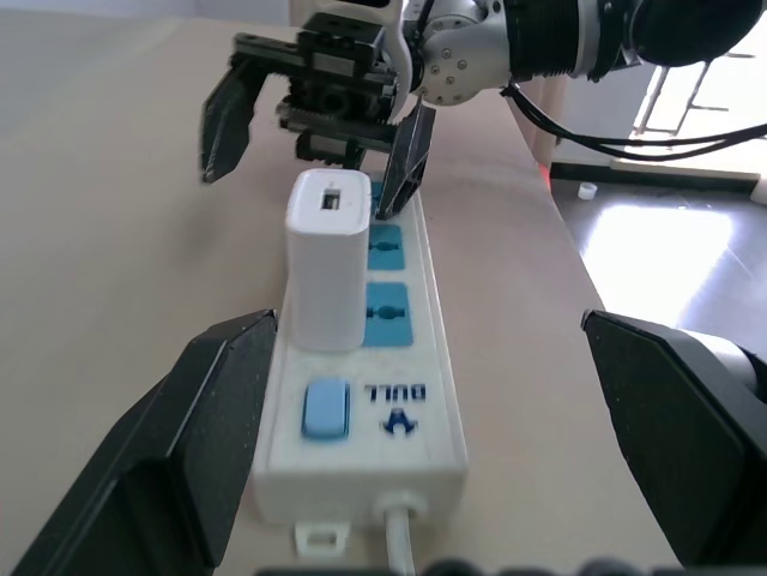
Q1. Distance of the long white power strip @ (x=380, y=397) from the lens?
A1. 0.142 m.

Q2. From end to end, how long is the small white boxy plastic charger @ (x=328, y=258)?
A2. 0.059 m.

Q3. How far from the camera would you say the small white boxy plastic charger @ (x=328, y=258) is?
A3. 0.133 m.

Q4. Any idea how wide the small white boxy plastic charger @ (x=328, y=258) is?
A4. 0.023 m.

